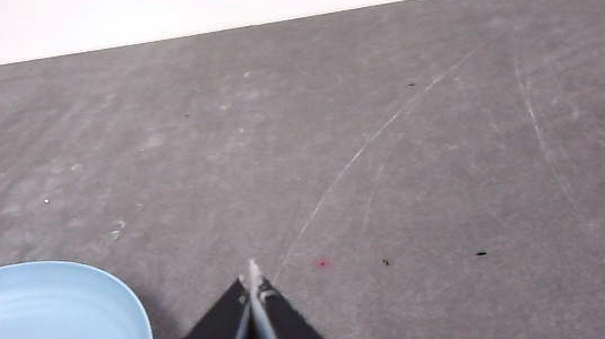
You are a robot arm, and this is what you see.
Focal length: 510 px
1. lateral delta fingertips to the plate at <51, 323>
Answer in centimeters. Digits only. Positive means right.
-11.9
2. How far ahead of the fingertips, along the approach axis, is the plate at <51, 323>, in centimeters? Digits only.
14.0
